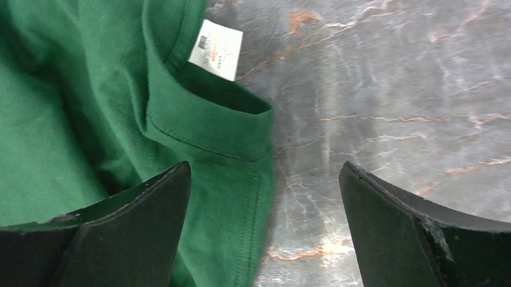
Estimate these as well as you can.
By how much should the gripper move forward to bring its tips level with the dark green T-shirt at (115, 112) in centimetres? The gripper's remaining advance to be level with the dark green T-shirt at (115, 112) is 2.0 cm.
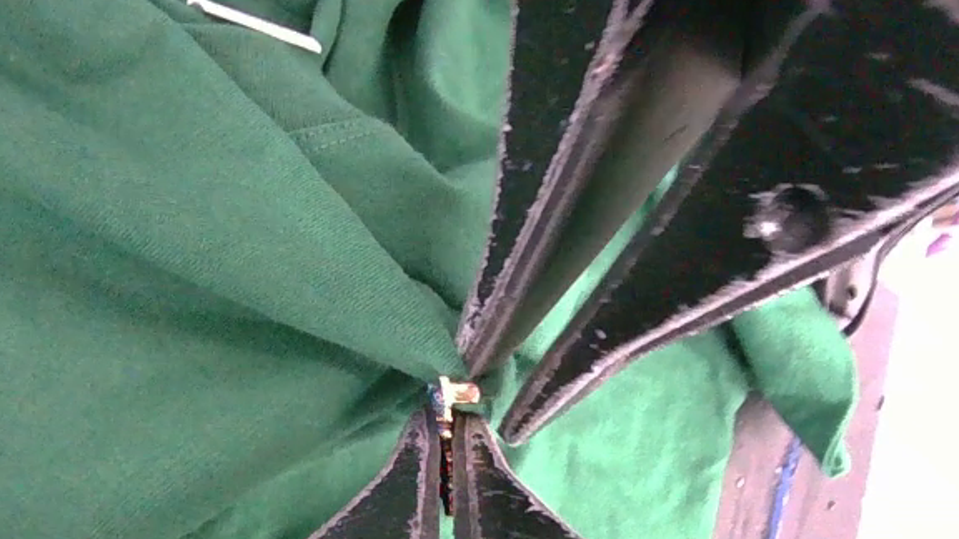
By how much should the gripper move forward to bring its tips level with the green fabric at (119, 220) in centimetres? The gripper's remaining advance to be level with the green fabric at (119, 220) is 2.3 cm.
